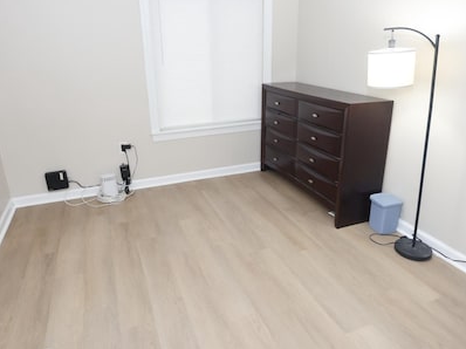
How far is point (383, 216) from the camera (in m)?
2.512
